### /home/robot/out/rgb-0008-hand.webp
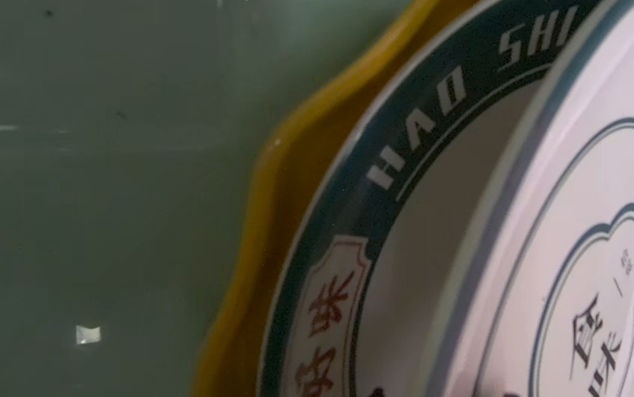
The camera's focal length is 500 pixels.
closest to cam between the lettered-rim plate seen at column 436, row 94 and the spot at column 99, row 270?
Going with the lettered-rim plate seen at column 436, row 94.
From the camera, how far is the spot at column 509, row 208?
Around 8.1 cm.
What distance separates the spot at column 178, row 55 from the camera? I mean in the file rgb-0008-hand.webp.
It's about 11.0 cm away.
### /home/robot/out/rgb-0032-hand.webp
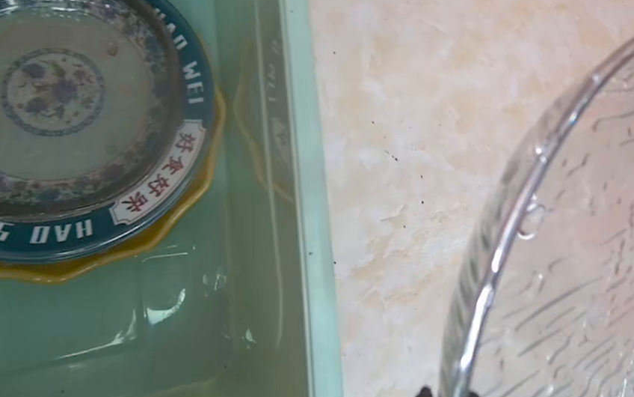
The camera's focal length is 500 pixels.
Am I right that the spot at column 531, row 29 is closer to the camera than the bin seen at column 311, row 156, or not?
no
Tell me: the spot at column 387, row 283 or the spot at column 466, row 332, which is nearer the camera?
the spot at column 466, row 332
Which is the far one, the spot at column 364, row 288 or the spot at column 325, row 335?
My answer is the spot at column 364, row 288.
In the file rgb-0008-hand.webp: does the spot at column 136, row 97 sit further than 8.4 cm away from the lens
yes
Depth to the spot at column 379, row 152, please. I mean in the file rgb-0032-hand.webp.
Approximately 44.1 cm.
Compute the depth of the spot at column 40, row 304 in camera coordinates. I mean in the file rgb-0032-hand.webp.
The spot at column 40, row 304 sits about 38.5 cm away.
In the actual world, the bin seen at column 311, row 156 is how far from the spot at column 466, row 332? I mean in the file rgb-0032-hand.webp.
~15.1 cm
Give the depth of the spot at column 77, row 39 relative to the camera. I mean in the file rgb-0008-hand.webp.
It's 10.5 cm away.
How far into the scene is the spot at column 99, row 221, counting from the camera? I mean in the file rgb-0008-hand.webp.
That's 11.8 cm.
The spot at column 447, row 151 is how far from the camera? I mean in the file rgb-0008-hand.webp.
I'd say 10.3 cm.
